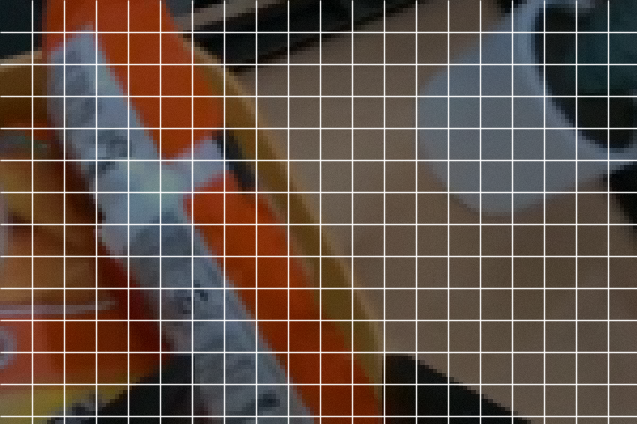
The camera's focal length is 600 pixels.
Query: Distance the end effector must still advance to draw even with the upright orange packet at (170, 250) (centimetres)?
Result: 1.0 cm
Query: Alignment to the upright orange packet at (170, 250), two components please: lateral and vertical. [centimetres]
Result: left by 2.1 cm; up by 2.1 cm
